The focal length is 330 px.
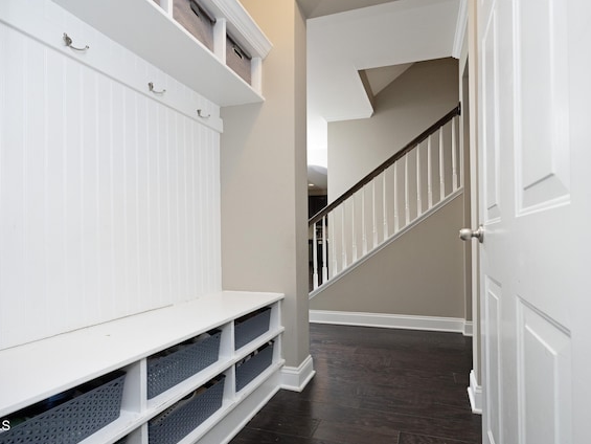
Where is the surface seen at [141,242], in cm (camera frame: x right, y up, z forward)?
(-70, -9, 156)

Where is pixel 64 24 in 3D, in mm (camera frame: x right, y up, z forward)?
(-834, 714, 1247)

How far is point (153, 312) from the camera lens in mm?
1568

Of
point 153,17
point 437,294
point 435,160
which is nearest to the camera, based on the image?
point 153,17

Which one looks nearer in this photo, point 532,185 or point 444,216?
point 532,185

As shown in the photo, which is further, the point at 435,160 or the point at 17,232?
the point at 435,160

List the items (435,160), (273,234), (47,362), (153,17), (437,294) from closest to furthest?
(47,362), (153,17), (273,234), (437,294), (435,160)

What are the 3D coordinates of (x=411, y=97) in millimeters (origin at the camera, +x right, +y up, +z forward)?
(1556, 1654, 4376)

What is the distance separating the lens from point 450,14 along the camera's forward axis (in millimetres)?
2431

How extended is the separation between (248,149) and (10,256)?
130 centimetres

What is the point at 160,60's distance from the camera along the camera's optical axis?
1568 mm

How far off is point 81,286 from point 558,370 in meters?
1.46

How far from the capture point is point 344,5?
2.17 m

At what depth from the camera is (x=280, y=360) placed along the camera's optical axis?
1.98m

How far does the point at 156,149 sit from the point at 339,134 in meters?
3.47

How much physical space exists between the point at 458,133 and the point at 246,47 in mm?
2392

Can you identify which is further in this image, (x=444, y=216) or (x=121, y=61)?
(x=444, y=216)

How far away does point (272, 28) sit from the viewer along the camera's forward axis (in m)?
2.07

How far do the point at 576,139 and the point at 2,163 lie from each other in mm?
1445

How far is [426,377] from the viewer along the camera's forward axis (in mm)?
2075

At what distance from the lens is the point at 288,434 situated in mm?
1545

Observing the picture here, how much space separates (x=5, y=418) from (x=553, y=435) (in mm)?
1156

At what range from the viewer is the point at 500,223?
84 centimetres
